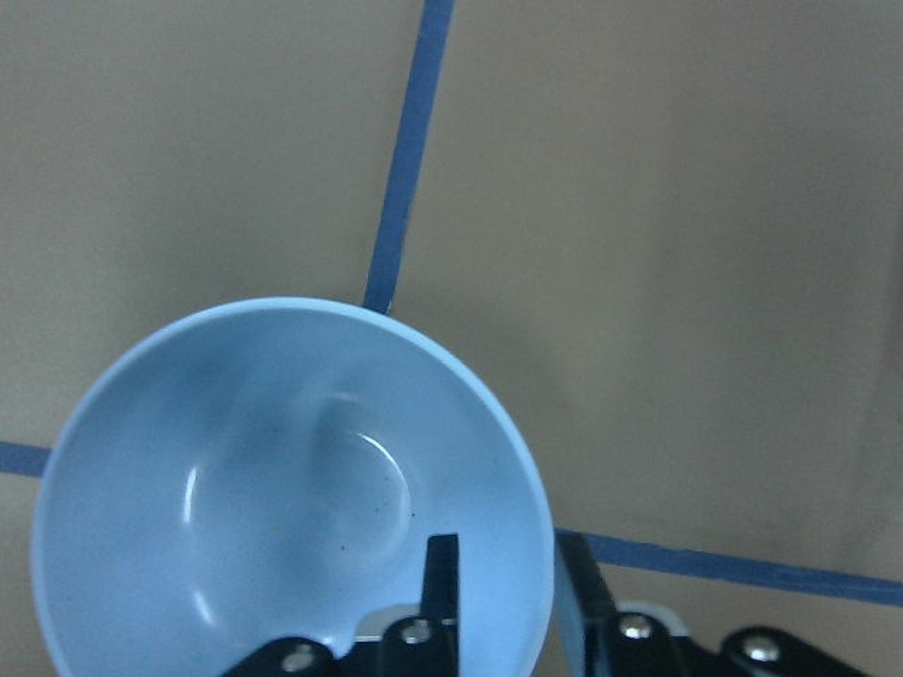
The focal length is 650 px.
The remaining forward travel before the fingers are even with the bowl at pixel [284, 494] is 5.2 centimetres.
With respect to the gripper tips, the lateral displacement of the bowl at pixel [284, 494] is 6.8 centimetres left.
